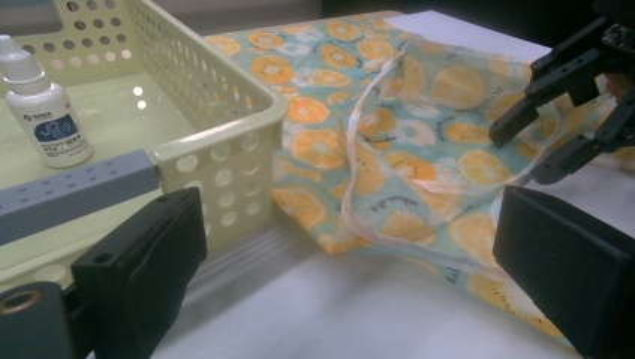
true distance the spot at column 96, row 21 to the spot at column 289, row 249: 30.1 cm
est. distance the spot at column 104, row 96 to the spot at column 193, row 314: 24.8 cm
depth at the spot at column 334, row 264: 19.1 cm
estimated depth of the spot at column 96, row 21: 31.2 cm
